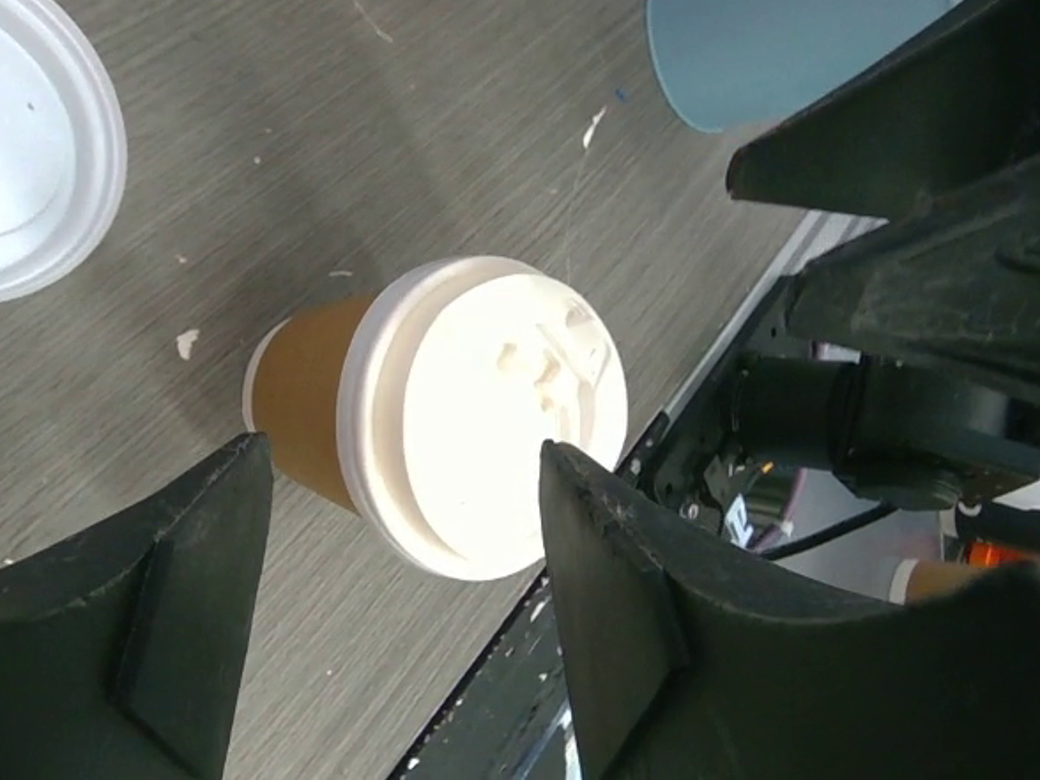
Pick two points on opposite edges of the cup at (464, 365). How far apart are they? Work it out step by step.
True span ~ 7.7 cm
Edge pixels: (359, 515), (532, 269)
Span in pixels = sqrt((532 - 359)**2 + (515 - 269)**2) = 301 px
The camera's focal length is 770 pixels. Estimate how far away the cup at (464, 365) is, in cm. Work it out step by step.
Distance = focal length * true span / span in pixels = 770 * 7.7 / 301 = 19.7 cm
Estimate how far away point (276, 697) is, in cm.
27.6
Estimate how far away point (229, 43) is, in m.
0.256
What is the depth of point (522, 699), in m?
0.357
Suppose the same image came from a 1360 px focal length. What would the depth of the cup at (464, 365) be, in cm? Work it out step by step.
Distance = focal length * true span / span in pixels = 1360 * 7.7 / 301 = 34.8 cm
